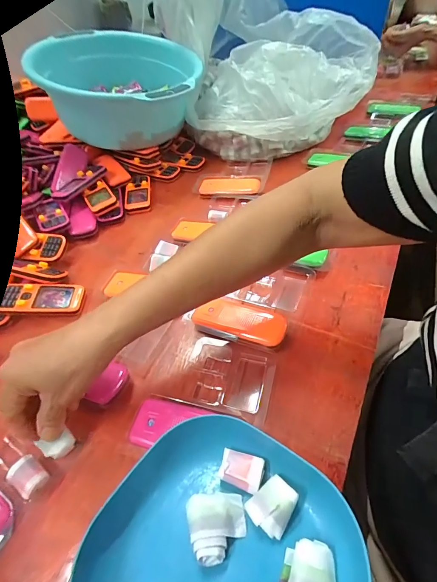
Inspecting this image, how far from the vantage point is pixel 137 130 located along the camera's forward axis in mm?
536

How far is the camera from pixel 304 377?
1.060ft

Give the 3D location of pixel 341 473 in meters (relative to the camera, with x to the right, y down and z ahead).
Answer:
(0.103, 0.154, 0.262)

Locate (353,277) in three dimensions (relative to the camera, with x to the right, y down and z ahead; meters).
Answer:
(0.173, -0.017, 0.401)

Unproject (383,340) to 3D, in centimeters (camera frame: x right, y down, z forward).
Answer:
(23.5, 7.1, 44.3)

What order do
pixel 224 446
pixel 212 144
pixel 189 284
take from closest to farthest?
pixel 224 446
pixel 189 284
pixel 212 144

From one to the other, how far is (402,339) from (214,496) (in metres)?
0.352

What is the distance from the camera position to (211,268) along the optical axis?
26.4 centimetres

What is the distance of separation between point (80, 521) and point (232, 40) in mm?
929

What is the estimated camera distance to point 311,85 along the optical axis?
0.512 m

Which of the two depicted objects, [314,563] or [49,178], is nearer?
[314,563]

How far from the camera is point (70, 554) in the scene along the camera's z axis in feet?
0.780

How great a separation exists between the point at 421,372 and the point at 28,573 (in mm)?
363

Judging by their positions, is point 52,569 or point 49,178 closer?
point 52,569

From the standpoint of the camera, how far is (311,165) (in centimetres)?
56.5

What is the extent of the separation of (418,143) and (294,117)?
340mm

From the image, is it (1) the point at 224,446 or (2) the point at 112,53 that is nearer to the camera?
(1) the point at 224,446

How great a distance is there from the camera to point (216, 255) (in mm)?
261

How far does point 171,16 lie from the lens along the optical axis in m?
0.602

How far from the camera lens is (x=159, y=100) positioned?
485mm

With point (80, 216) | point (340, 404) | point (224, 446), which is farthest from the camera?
point (80, 216)

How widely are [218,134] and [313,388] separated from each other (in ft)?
1.571

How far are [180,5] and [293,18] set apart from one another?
20.9 cm
